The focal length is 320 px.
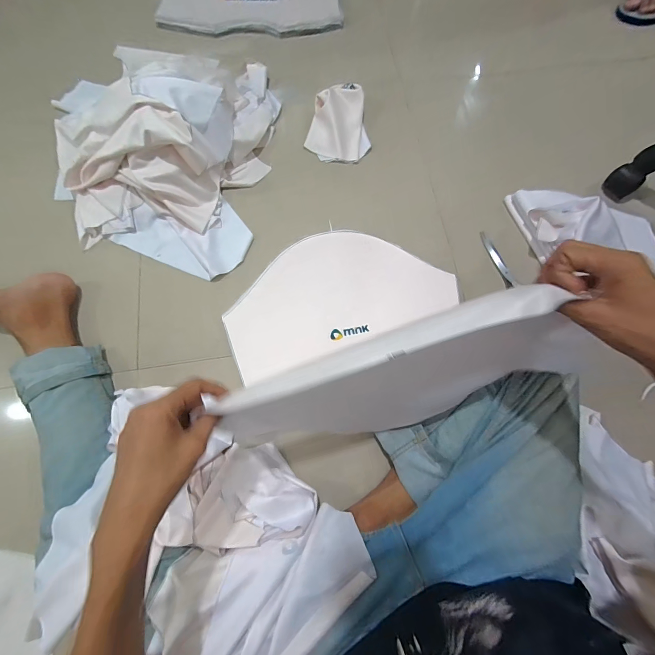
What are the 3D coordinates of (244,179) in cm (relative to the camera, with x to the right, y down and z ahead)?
(-17.5, -31.1, 67.2)

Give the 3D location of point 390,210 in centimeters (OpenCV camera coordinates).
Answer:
(13.1, -24.2, 66.1)

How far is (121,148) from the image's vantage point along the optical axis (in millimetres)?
564

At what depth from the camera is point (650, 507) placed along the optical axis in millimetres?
466

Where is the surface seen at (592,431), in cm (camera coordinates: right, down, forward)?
(42.7, 16.8, 51.6)

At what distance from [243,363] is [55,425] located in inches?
10.68

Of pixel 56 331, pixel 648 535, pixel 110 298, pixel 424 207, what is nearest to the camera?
pixel 648 535

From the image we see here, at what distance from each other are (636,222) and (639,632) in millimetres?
634

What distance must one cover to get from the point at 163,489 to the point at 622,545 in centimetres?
57.2

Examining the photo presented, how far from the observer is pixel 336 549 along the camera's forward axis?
39.3 cm

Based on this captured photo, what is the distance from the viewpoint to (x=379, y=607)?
371 millimetres

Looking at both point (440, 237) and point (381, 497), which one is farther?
point (440, 237)

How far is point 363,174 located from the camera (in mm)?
679

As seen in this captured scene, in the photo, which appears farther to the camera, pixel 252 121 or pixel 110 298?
pixel 252 121

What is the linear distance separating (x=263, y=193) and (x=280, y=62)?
0.401 meters

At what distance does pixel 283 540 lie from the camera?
0.401 metres

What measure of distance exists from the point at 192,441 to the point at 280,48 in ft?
3.173

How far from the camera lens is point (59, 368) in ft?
1.596

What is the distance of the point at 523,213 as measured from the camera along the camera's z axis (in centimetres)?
62.4

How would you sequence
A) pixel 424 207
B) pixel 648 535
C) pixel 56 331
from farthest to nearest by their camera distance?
pixel 424 207 > pixel 56 331 > pixel 648 535

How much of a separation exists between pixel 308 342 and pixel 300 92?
2.025ft

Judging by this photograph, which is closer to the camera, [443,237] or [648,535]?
[648,535]

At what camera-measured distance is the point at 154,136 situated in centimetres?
55.3
